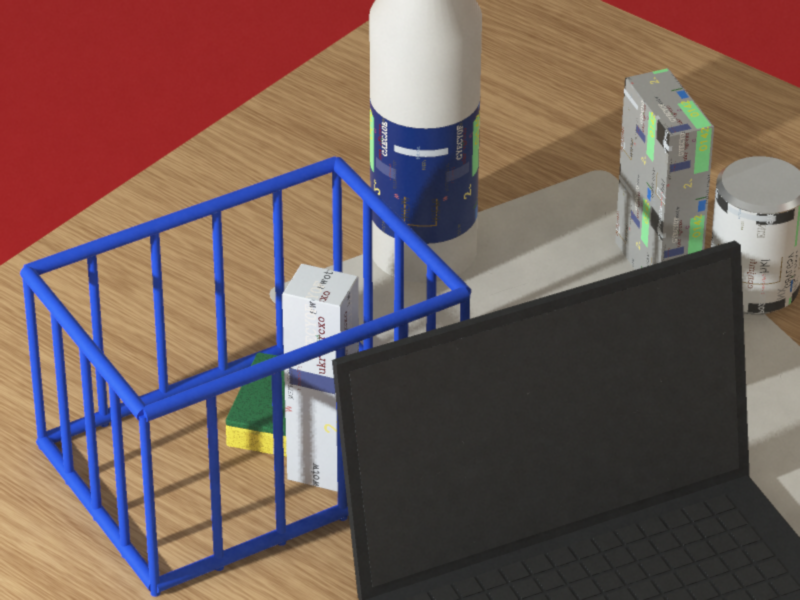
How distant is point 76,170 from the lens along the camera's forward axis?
13.479 feet

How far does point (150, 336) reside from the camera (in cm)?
247.7

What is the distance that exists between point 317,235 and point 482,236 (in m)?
0.138

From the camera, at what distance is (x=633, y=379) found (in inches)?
88.51

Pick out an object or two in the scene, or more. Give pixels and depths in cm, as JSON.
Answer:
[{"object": "can", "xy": [761, 228], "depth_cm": 244.0}]

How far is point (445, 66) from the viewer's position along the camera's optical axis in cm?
240.1

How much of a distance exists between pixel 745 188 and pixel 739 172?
0.071 ft

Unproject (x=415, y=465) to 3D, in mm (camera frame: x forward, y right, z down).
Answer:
(2197, 11, 117)

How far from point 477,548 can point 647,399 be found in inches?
6.50

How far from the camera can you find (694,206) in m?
2.461

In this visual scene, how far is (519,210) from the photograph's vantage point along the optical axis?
102.67 inches

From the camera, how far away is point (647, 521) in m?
2.290

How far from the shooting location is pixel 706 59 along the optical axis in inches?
109.63

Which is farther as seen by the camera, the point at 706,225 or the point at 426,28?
the point at 706,225

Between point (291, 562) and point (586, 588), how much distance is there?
0.219 meters

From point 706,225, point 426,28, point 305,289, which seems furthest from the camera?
point 706,225

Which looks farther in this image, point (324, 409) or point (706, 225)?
point (706, 225)

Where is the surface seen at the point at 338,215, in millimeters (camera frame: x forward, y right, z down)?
(2398, -48, -65)
